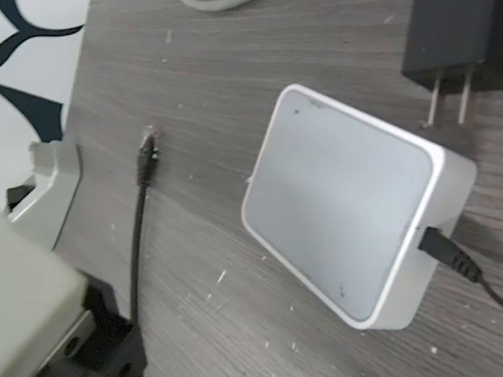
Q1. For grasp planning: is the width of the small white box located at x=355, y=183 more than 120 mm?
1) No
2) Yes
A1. 1

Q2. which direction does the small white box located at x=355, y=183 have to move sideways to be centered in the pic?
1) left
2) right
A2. 1

